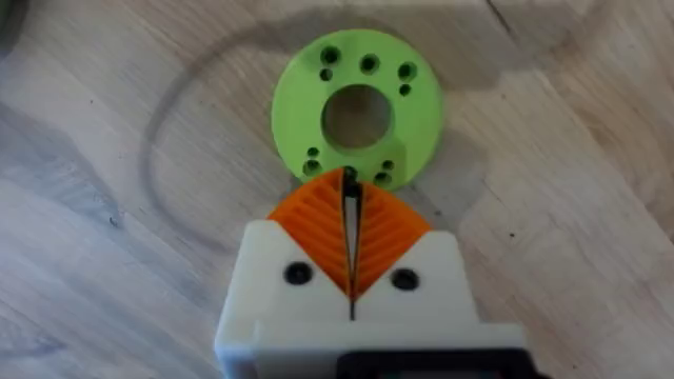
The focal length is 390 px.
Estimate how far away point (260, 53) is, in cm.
20.2
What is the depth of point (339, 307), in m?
0.13
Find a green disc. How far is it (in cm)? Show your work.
Pixel: (352, 57)
Endpoints: (274, 99), (442, 115)
Span in the image = √((442 - 274)² + (115 - 99)²) = 169 px
Actual span ≈ 8.5 cm
Depth = focal length × actual span / span in the image = 390 × 8.5 / 169 = 19.6 cm
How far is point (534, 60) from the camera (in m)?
0.20
